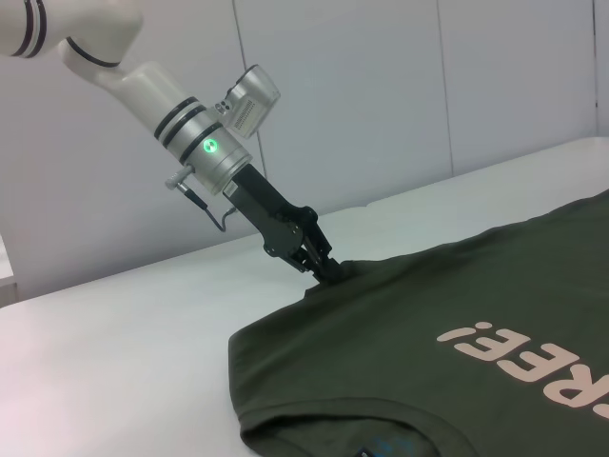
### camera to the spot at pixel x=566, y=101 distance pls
1.221 m

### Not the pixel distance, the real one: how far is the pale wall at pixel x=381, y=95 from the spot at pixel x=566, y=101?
0.456 m

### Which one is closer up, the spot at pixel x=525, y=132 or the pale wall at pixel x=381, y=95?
The pale wall at pixel x=381, y=95

